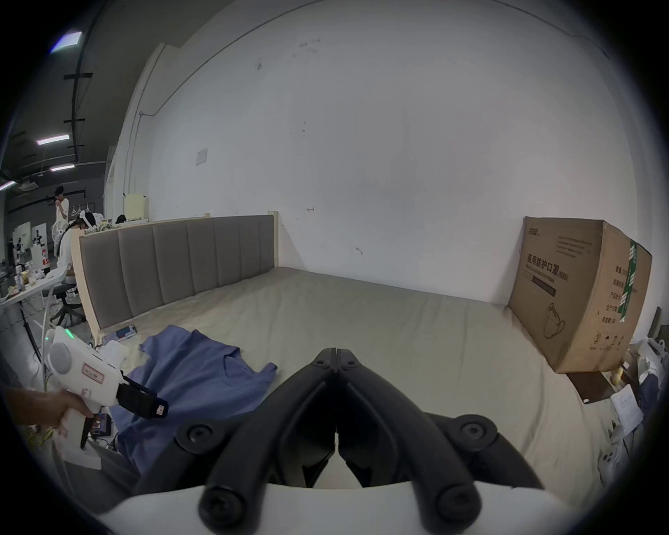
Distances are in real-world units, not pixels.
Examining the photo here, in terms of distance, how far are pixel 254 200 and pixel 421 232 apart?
3.846ft

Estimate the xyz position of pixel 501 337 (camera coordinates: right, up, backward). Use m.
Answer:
(0.629, -0.262, -0.539)

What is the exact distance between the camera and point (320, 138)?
1.07 meters

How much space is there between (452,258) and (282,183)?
3.775ft

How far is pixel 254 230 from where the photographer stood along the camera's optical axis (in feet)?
3.64

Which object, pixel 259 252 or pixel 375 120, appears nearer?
pixel 375 120

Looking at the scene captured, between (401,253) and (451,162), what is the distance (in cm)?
57.0

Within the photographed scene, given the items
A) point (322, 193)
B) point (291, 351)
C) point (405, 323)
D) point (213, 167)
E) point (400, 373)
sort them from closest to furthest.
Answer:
point (400, 373) < point (291, 351) < point (405, 323) < point (322, 193) < point (213, 167)

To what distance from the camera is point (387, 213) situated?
102.6cm

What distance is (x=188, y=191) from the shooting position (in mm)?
1733

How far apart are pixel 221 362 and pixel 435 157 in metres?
1.24

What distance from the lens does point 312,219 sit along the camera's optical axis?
1212mm

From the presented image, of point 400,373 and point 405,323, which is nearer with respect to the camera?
point 400,373

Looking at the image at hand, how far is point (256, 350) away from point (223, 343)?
0.336ft

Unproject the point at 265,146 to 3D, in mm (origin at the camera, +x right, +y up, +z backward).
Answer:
(-508, 896, -1230)

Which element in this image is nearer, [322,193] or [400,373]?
[400,373]

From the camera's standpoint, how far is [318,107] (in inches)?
39.96

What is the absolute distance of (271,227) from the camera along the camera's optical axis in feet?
4.12

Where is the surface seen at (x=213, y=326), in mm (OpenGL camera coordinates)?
(-406, -198, -568)

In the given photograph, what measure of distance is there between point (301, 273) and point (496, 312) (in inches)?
44.05

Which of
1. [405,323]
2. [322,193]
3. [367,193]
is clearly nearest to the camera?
[405,323]

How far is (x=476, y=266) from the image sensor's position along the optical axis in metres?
0.89

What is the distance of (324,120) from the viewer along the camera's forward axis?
1.02 meters
